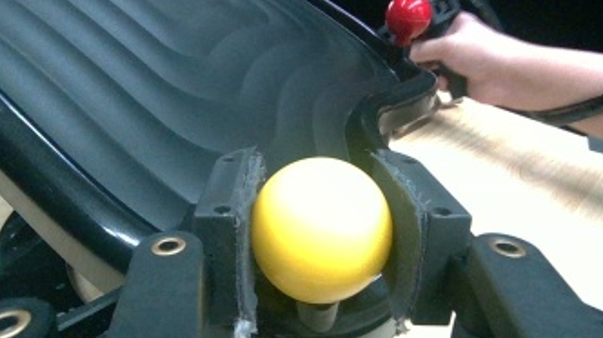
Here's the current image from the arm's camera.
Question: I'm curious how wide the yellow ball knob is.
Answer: About 3.0 cm.

